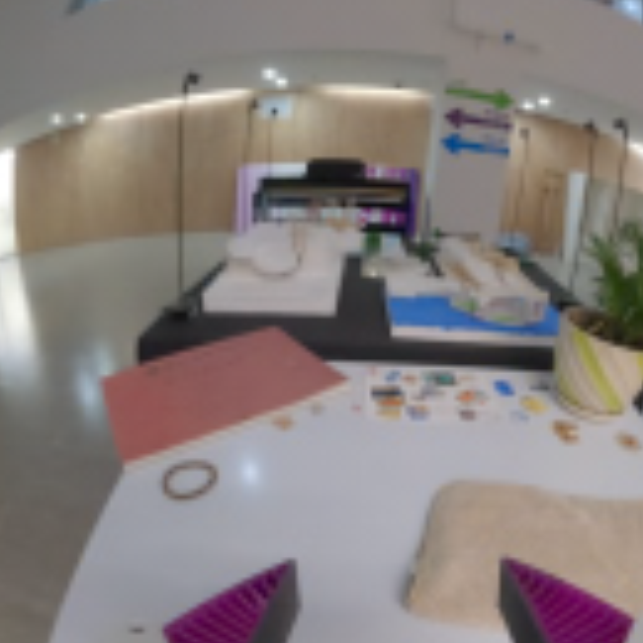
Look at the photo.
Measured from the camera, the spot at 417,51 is 301.8 cm away.
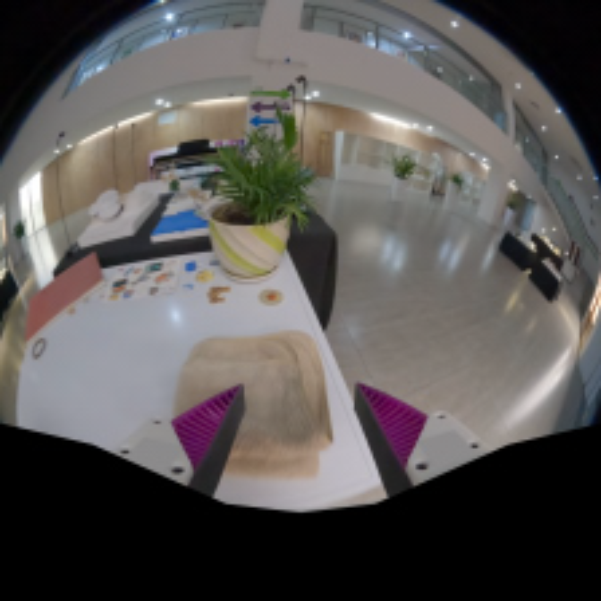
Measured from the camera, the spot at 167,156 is 275.0 cm away.
